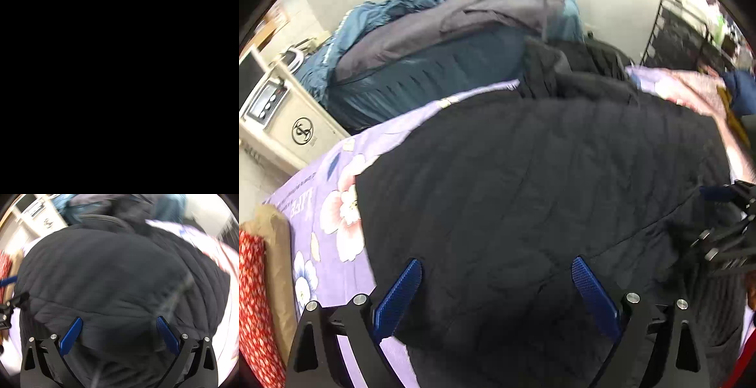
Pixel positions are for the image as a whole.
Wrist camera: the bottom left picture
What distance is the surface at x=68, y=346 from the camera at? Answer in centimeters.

Estimated at 6.5 cm.

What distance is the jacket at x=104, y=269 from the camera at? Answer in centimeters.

Estimated at 11.3 cm.

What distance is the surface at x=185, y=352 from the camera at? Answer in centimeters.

Estimated at 4.3 cm.

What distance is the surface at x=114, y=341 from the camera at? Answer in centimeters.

Estimated at 10.2 cm.

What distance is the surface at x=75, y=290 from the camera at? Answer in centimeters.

Estimated at 11.4 cm.

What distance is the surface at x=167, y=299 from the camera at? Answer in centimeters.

Estimated at 10.9 cm.

